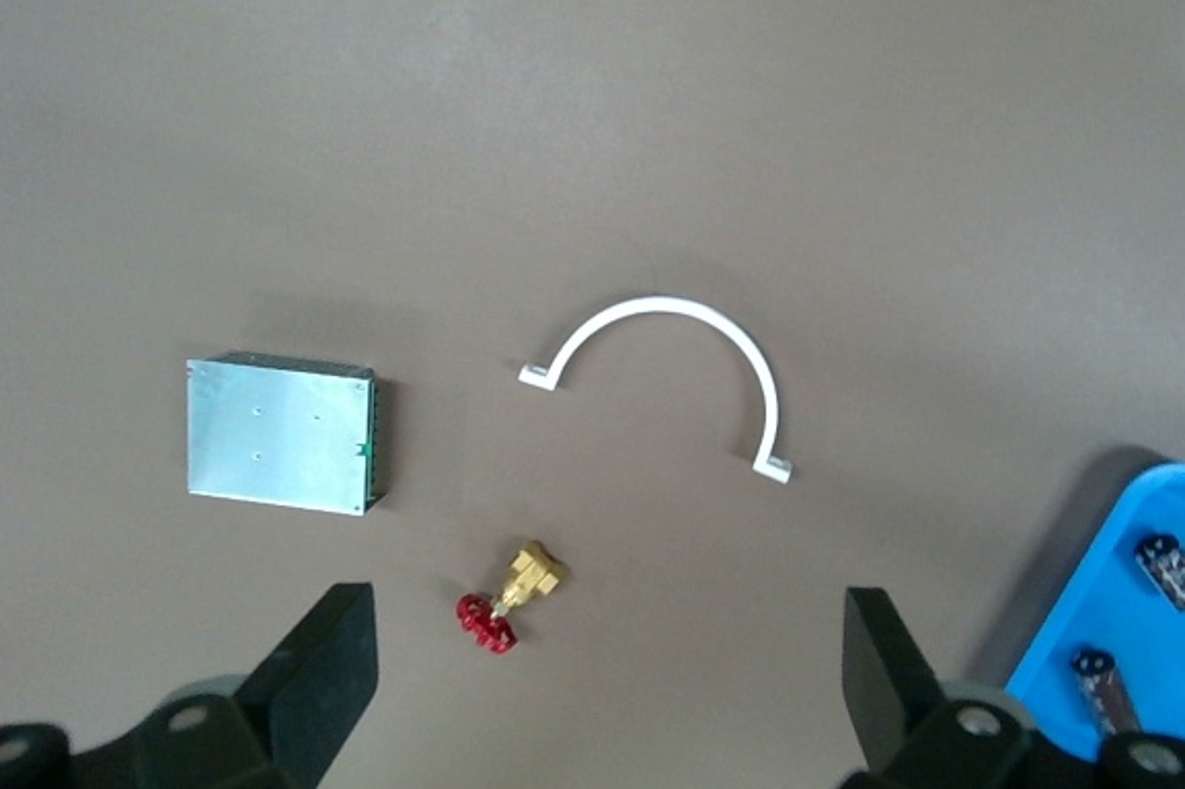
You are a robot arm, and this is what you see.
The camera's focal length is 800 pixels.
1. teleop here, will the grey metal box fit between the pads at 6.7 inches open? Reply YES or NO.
YES
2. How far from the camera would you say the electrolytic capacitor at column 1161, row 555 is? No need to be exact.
21 inches
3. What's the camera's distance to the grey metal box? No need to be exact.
22 inches
